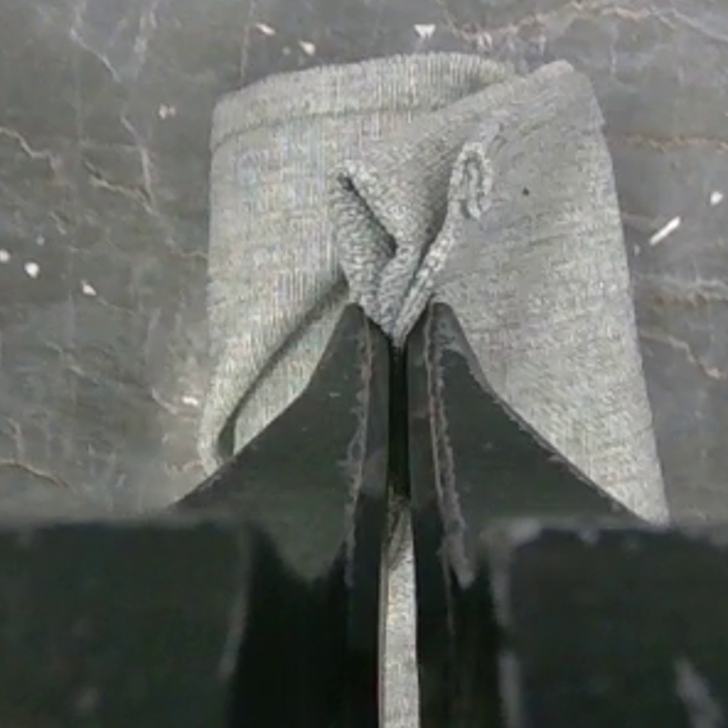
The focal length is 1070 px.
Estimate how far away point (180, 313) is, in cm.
22.8
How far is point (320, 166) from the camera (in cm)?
20.8
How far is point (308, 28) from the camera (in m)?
0.24
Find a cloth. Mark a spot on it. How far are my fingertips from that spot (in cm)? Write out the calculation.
Where the fingertips would meet: at (403, 325), depth ≈ 15.0 cm
Cloth: at (409, 170), depth ≈ 18.2 cm
Forward = object depth - fingertip depth = 18.2 - 15.0 = 3.2 cm
Right of the fingertips ≈ 0.1 cm
Down from the fingertips ≈ -2.3 cm
Straight-line distance = √(forward² + right² + down²) = √(3.2² + 0.1² + (-2.3)²) = 3.9 cm
